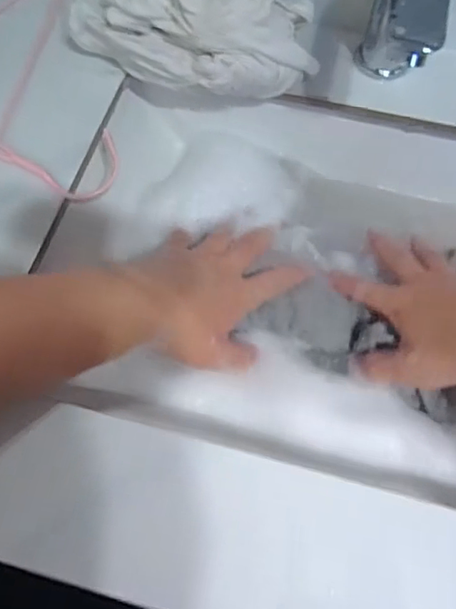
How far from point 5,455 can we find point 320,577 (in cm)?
19.8

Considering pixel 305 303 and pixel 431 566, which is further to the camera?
pixel 305 303

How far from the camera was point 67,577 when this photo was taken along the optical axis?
0.291 meters

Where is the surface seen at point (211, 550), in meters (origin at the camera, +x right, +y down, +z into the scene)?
(-0.009, 0.140, 0.307)

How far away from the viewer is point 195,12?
376mm

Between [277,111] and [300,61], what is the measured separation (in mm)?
115

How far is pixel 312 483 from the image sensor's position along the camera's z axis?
32.3 cm

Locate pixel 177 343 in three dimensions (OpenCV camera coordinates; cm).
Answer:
(-3.5, 2.7, 36.7)

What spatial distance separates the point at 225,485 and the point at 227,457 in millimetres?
16

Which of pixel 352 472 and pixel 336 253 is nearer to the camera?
pixel 352 472

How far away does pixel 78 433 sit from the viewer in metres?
0.325

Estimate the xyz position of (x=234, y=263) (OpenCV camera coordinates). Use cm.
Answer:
(0.6, -3.5, 44.2)

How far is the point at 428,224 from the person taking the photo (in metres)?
0.501

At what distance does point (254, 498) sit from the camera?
1.047 ft

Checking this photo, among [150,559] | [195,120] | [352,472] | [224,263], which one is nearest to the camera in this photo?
[150,559]

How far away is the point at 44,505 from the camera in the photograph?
30.8 centimetres

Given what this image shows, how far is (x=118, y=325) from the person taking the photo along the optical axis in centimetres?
32.4

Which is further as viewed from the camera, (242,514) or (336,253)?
(336,253)

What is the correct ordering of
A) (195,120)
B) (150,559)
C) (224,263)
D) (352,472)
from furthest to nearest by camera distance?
(195,120) > (224,263) > (352,472) > (150,559)

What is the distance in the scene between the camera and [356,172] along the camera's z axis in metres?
0.522

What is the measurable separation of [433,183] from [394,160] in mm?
45

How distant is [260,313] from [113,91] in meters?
0.235

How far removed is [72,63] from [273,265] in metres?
0.258
